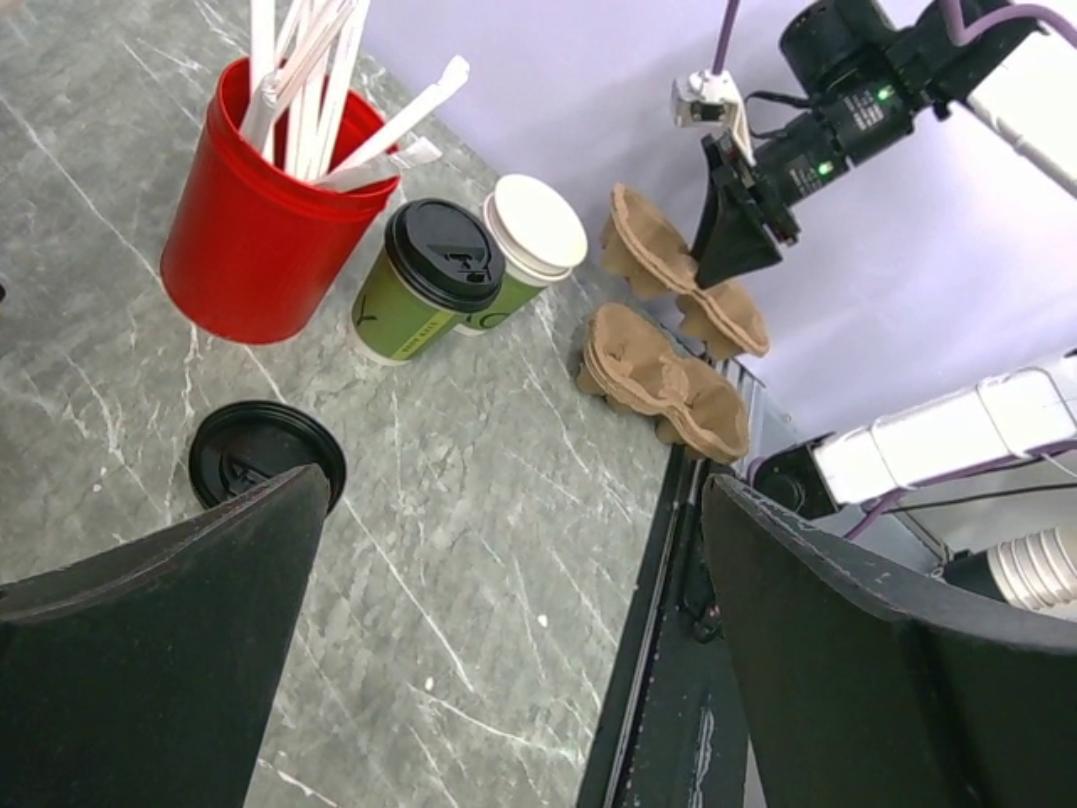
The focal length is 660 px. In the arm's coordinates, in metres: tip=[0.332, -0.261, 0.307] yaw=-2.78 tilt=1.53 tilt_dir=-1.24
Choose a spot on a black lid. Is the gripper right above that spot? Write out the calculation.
Black lid: at (248, 441)
Where the gripper would land: (213, 715)
Offset right in the picture ≈ -0.028 m (measured parallel to the ground, though from here the point appears right of the landing spot)
Offset up in the picture ≈ 0.152 m
Picture right, in the arm's axes = (cos(yaw), sin(yaw)) = (cos(-2.78), sin(-2.78)) = (-0.935, -0.354)
Picture up, in the arm's axes = (-sin(yaw), cos(yaw)) = (0.354, -0.935)
Move = offset right × picture right + offset up × picture up = -0.028 × (-0.935, -0.354) + 0.152 × (0.354, -0.935) = (0.080, -0.132) m
Target = tip + move = (0.332, -0.261) + (0.080, -0.132) = (0.412, -0.393) m
Length of the move = √(0.080² + (-0.132)²) = 0.154 m
Lined up (within 0.02 m)? 0.154 ≥ 0.02, so no
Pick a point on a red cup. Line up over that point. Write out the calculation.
Red cup: at (259, 243)
Where the gripper would land: (213, 715)
Offset right in the picture ≈ -0.065 m (measured parallel to the ground, though from here the point appears right of the landing spot)
Offset up in the picture ≈ 0.229 m
Picture right, in the arm's axes = (cos(yaw), sin(yaw)) = (cos(-2.78), sin(-2.78)) = (-0.935, -0.354)
Picture up, in the arm's axes = (-sin(yaw), cos(yaw)) = (0.354, -0.935)
Move = offset right × picture right + offset up × picture up = -0.065 × (-0.935, -0.354) + 0.229 × (0.354, -0.935) = (0.142, -0.191) m
Target = tip + move = (0.332, -0.261) + (0.142, -0.191) = (0.474, -0.452) m
Length of the move = √(0.142² + (-0.191)²) = 0.238 m
Lined up to begin with (within 0.02 m)? 0.238 ≥ 0.02, so no
